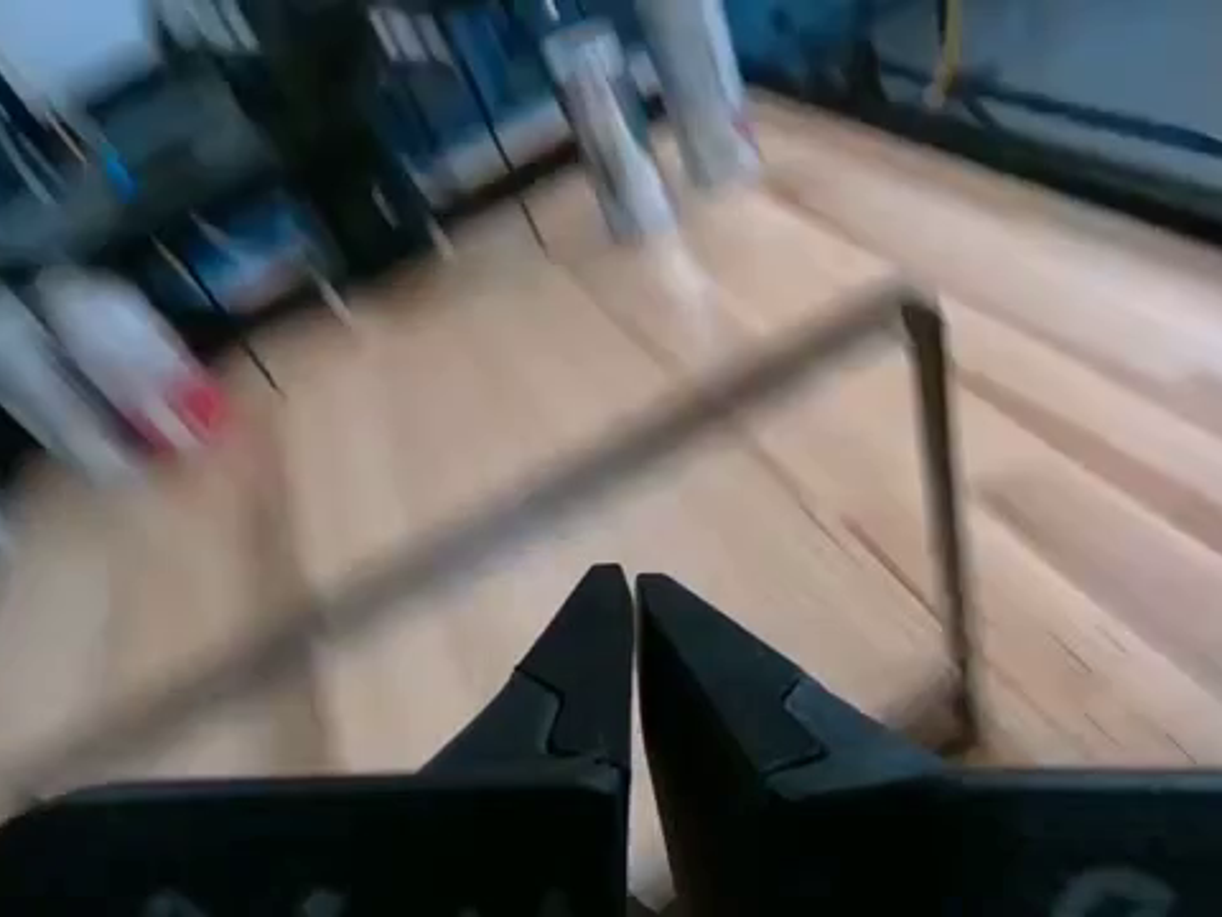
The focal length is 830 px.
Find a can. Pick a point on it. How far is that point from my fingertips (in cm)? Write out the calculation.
Where the fingertips would meet: pixel (650, 600), depth ≈ 10.9 cm
Can: pixel (596, 87), depth ≈ 54.1 cm
Forward = object depth − fingertip depth = 54.1 − 10.9 = 43.2 cm
Right of the fingertips ≈ 0.7 cm
Down from the fingertips ≈ -26.3 cm
Total distance = √(forward² + right² + down²) = √(43.2² + 0.7² + (-26.3)²) = 50.6 cm
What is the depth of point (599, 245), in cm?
63.3
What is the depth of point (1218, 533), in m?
0.29
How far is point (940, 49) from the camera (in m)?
2.64
